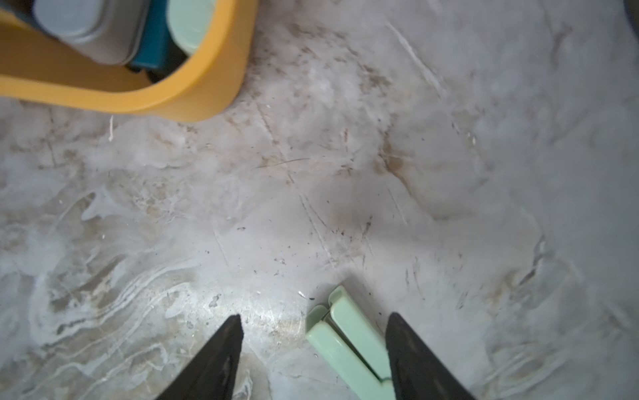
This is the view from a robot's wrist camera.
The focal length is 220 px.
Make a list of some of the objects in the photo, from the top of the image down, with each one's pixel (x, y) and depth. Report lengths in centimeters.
- light green plastic object: [188, 21]; 11.4 cm
- light green plastic object: [341, 334]; 15.4 cm

